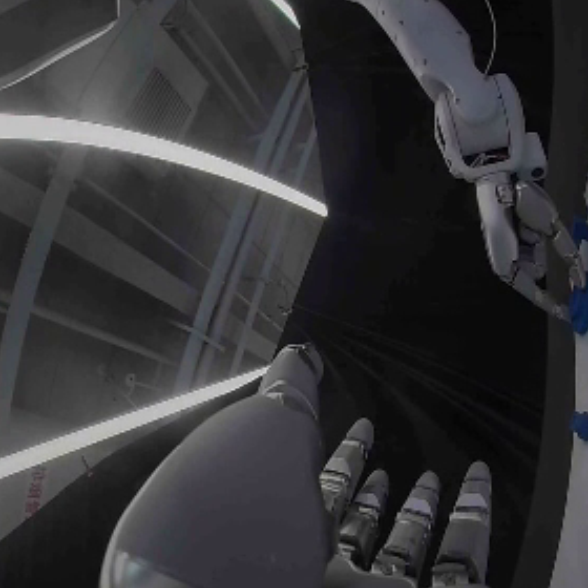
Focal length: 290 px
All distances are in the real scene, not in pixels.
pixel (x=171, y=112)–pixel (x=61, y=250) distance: 1.39m
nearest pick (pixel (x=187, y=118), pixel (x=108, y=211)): pixel (x=108, y=211)
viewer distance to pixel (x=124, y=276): 2.16m
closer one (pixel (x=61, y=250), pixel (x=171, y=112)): pixel (x=61, y=250)
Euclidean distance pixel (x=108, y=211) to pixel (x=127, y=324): 0.79m
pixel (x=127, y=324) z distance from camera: 2.21m
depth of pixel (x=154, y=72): 2.17m
